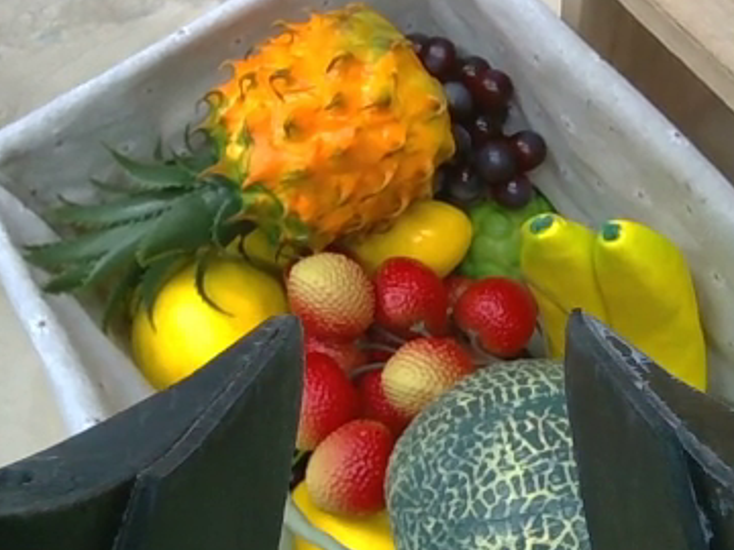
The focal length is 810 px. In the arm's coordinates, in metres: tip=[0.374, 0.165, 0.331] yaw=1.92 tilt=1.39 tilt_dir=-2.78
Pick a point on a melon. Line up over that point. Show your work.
Melon: at (504, 546)
Spot straight below the gripper: (467, 466)
Gap right in the image ~ 0.010 m
Gap up in the image ~ -0.024 m
Image right, in the arm's axes = (cos(yaw), sin(yaw)) = (cos(1.92), sin(1.92)) = (-0.342, 0.940)
Image up, in the arm's axes = (-sin(yaw), cos(yaw)) = (-0.940, -0.342)
Move = gap right * image right + gap up * image up = 0.010 * (-0.342, 0.940) + (-0.024) * (-0.940, -0.342) = (0.019, 0.018) m
New position = tip + move = (0.374, 0.165) + (0.019, 0.018) = (0.393, 0.183) m
Length of the move = sqrt(0.019**2 + 0.018**2) = 0.026 m
Already lined up (within 0.02 m)? 0.026 >= 0.02, so no
